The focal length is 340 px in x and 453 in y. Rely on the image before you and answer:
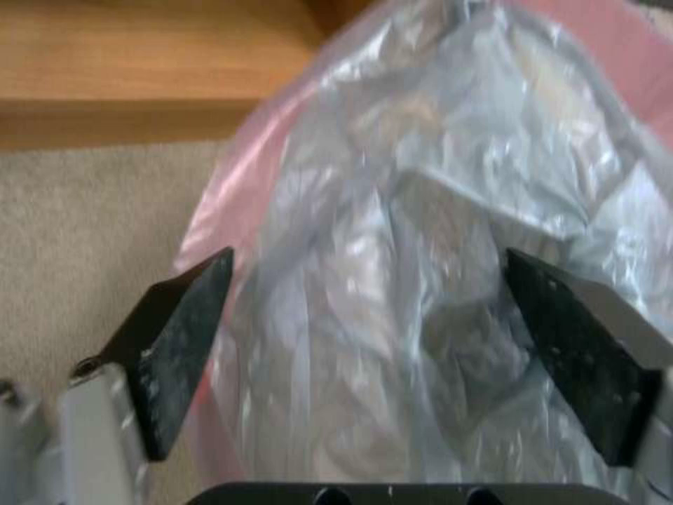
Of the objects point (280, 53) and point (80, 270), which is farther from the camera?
point (280, 53)

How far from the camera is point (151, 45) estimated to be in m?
0.33

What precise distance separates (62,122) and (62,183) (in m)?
0.04

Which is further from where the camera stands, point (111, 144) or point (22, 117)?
point (111, 144)

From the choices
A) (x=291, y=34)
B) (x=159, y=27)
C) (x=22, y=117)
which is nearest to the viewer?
(x=22, y=117)

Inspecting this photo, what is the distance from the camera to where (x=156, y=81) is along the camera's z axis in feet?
1.05

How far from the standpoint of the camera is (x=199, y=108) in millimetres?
343

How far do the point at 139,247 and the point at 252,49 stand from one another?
197 millimetres

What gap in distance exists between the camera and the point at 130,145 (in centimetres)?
35.7

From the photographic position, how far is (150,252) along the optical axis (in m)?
0.34

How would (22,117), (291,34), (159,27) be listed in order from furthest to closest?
(291,34) → (159,27) → (22,117)

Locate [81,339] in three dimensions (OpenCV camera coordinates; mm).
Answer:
(-222, 56, 294)

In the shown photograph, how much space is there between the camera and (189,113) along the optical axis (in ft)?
1.13

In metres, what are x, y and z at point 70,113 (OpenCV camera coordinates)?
(-0.237, -0.093, 0.301)

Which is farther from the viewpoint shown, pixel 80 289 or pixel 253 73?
pixel 253 73

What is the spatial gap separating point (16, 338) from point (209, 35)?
27.2 centimetres

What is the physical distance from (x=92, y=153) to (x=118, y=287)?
0.366 ft

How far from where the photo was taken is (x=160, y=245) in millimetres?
340

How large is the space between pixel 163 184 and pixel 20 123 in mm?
116

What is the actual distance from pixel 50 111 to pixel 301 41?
0.832 feet

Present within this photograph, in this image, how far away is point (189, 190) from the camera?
367 mm

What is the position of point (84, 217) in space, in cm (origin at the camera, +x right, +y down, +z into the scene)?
(-24.1, -2.6, 32.3)

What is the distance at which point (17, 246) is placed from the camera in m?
0.30
